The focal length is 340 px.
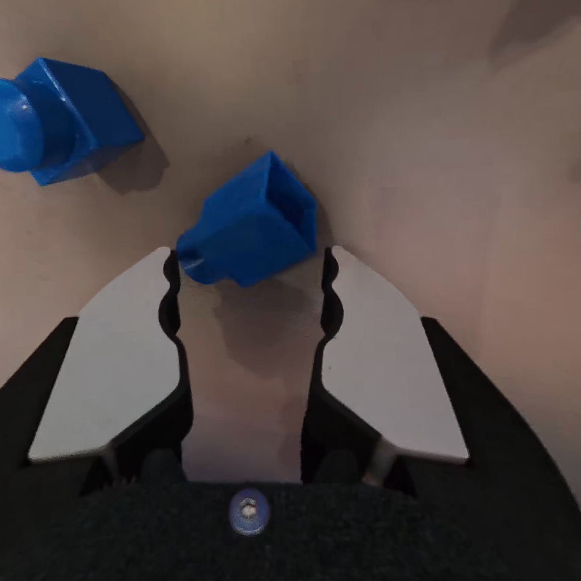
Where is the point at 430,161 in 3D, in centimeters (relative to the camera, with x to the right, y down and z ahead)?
(5.6, -5.4, 14.4)

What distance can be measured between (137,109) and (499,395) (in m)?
0.160

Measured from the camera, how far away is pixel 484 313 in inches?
6.90

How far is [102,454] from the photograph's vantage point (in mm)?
58

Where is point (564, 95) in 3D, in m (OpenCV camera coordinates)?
(0.098, -0.072, 0.133)

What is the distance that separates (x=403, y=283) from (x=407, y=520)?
5.07 inches

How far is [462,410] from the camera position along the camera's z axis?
0.073 meters

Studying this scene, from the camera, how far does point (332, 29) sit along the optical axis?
12.4 centimetres

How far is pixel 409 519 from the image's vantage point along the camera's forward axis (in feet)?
0.171

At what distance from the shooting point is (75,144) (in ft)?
0.357

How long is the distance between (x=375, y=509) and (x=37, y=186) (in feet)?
0.624

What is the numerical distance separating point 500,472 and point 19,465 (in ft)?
0.268

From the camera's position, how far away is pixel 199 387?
207mm

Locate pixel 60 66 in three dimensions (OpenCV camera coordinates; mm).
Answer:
(-79, -77, 104)

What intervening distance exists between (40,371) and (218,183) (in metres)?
0.107

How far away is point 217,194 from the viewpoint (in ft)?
0.453

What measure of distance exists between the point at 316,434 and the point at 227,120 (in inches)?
4.89

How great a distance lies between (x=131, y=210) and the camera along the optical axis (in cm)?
15.7
